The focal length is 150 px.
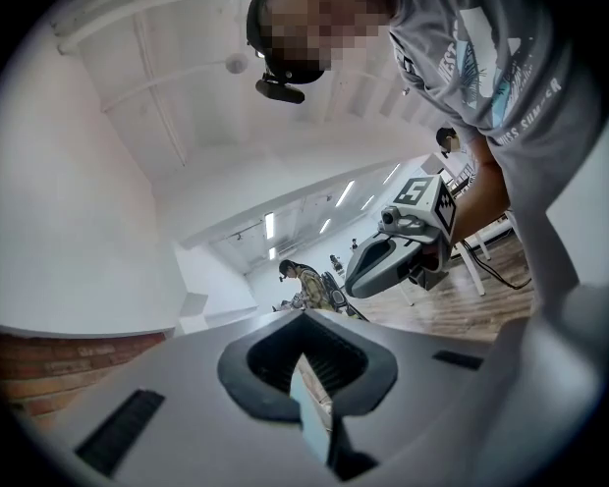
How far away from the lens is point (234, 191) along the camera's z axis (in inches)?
58.40

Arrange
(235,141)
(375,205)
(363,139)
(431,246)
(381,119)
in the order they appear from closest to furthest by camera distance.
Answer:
(431,246) → (235,141) → (363,139) → (381,119) → (375,205)

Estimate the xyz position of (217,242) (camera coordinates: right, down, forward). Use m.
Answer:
(-1.954, -0.030, 3.067)

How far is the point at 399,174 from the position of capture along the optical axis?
473.8 cm

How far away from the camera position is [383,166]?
94.51 inches

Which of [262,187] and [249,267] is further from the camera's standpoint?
[249,267]

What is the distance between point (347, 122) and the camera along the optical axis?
8.075 feet

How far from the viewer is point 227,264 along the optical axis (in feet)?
12.574

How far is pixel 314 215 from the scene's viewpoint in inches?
177.50

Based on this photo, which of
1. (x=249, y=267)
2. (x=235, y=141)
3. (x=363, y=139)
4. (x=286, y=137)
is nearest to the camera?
(x=235, y=141)

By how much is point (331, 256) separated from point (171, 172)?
5062 mm

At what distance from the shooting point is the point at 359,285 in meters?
0.165

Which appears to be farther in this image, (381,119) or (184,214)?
(381,119)

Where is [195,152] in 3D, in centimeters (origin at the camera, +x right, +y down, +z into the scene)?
(-145.8, -122.2, 154.5)

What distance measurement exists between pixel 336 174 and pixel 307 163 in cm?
40.9

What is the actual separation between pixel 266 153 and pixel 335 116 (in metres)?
1.918

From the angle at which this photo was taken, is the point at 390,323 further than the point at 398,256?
Yes

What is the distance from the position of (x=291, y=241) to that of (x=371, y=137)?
12.594 ft

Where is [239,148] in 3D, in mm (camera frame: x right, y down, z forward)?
(-877, -1276, 1701)

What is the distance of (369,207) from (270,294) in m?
5.203

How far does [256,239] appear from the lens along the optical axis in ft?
12.870

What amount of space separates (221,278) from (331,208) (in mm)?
3719

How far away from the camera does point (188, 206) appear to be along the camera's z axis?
1.321 metres
